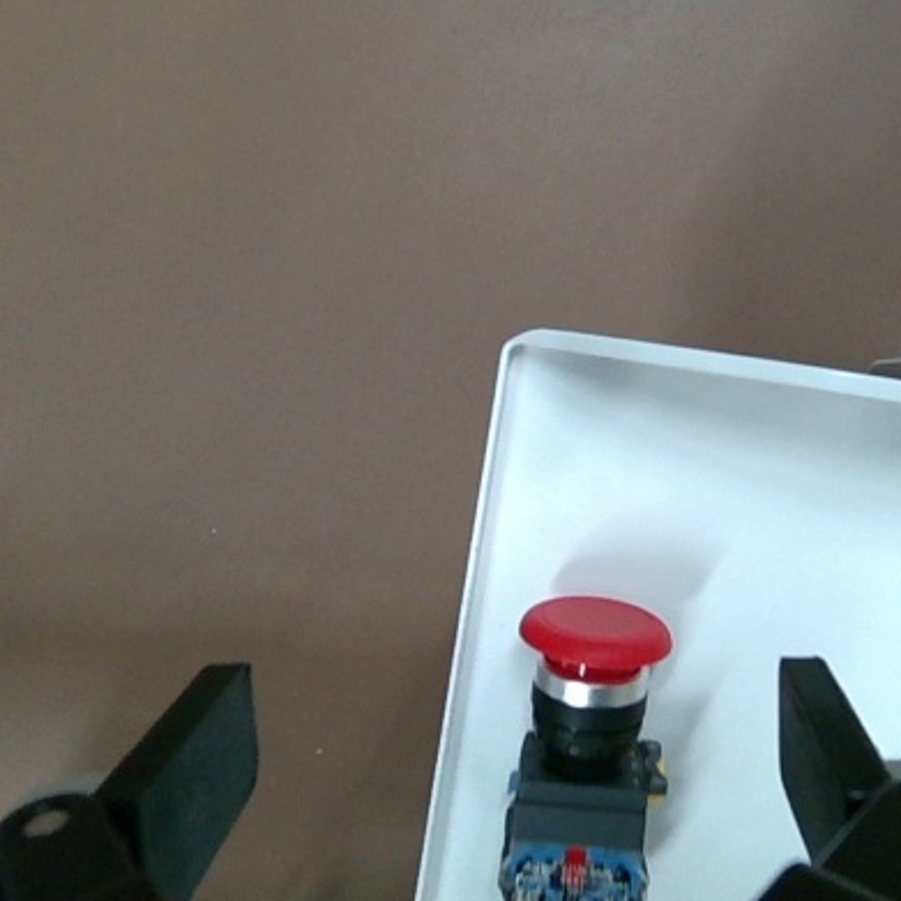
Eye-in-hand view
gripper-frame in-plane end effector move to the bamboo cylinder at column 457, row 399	can't see any bamboo cylinder
